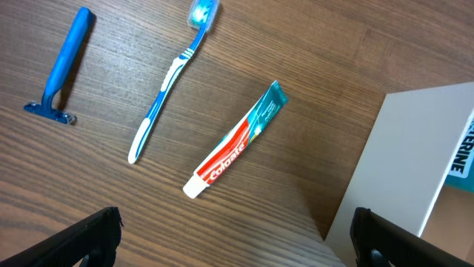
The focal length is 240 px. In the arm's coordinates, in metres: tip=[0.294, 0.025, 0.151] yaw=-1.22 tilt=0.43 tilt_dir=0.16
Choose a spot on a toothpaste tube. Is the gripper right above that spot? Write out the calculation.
Toothpaste tube: at (238, 139)
Where the gripper would land: (223, 163)
Error right in the image ~ 0.014 m
Error up in the image ~ 0.023 m
Image right, in the arm's axes = (cos(yaw), sin(yaw)) = (cos(-1.22), sin(-1.22)) = (0.344, -0.939)
Image up, in the arm's axes = (-sin(yaw), cos(yaw)) = (0.939, 0.344)
Move = error right * image right + error up * image up = 0.014 * (0.344, -0.939) + 0.023 * (0.939, 0.344) = (0.026, -0.005) m
Target = tip + move = (0.294, 0.025) + (0.026, -0.005) = (0.320, 0.020) m
Length of the move = sqrt(0.026**2 + (-0.005)**2) = 0.026 m
Lined up (within 0.02 m)? 0.026 >= 0.02, so no
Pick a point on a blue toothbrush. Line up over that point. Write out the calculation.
Blue toothbrush: at (203, 11)
Where the gripper would land: (223, 163)
Error right in the image ~ -0.022 m
Error up in the image ~ 0.147 m
Image right, in the arm's axes = (cos(yaw), sin(yaw)) = (cos(-1.22), sin(-1.22)) = (0.344, -0.939)
Image up, in the arm's axes = (-sin(yaw), cos(yaw)) = (0.939, 0.344)
Move = error right * image right + error up * image up = -0.022 * (0.344, -0.939) + 0.147 * (0.939, 0.344) = (0.130, 0.071) m
Target = tip + move = (0.294, 0.025) + (0.130, 0.071) = (0.424, 0.096) m
Length of the move = sqrt(0.130**2 + 0.071**2) = 0.148 m
Lined up to begin with (within 0.02 m)? 0.148 >= 0.02, so no
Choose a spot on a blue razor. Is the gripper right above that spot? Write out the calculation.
Blue razor: at (43, 110)
Where the gripper would land: (223, 163)
Error right in the image ~ -0.169 m
Error up in the image ~ 0.049 m
Image right, in the arm's axes = (cos(yaw), sin(yaw)) = (cos(-1.22), sin(-1.22)) = (0.344, -0.939)
Image up, in the arm's axes = (-sin(yaw), cos(yaw)) = (0.939, 0.344)
Move = error right * image right + error up * image up = -0.169 * (0.344, -0.939) + 0.049 * (0.939, 0.344) = (-0.012, 0.176) m
Target = tip + move = (0.294, 0.025) + (-0.012, 0.176) = (0.282, 0.201) m
Length of the move = sqrt((-0.012)**2 + 0.176**2) = 0.176 m
Lined up (within 0.02 m)? 0.176 >= 0.02, so no
